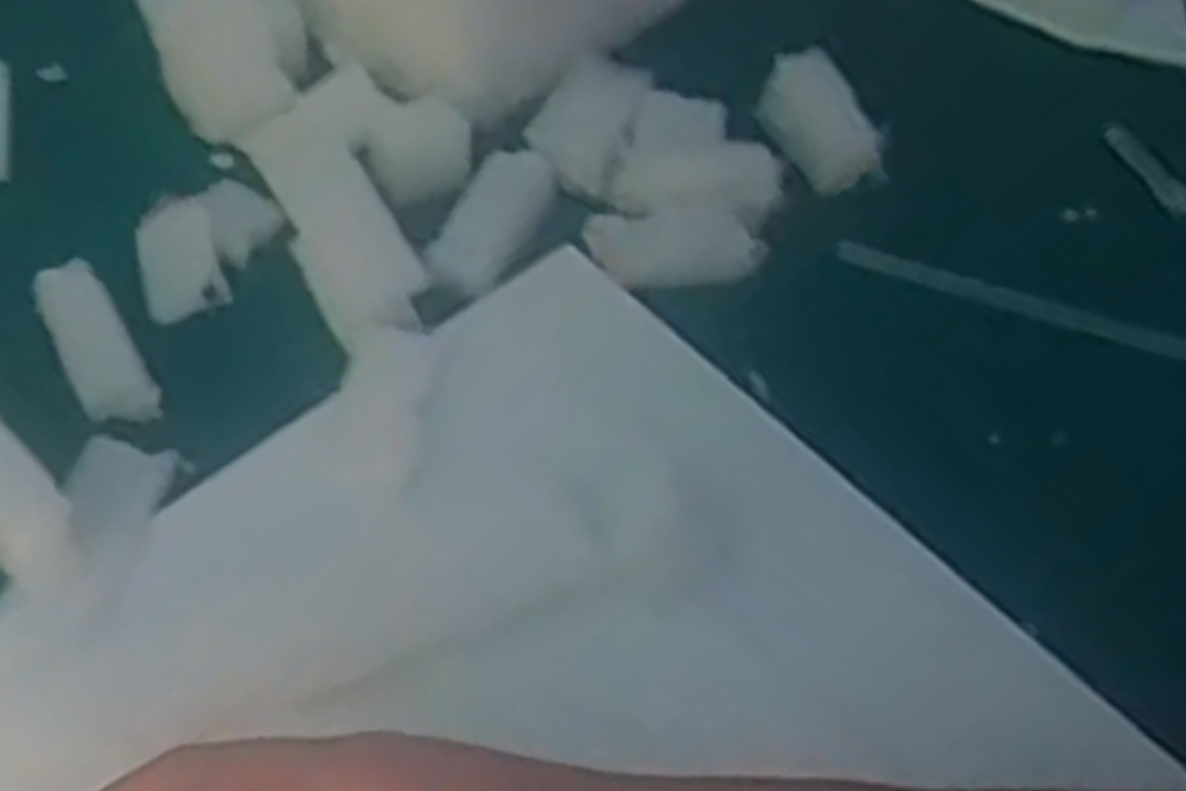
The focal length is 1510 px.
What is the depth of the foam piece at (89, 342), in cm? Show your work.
Edges: (52, 268), (133, 423)
True size ≈ 6.0 cm
Size in the image = √((133 - 52)² + (423 - 268)²) = 175 px
Distance from the camera = focal length · true size / size in the image = 1510 · 6.0 / 175 = 51.8 cm
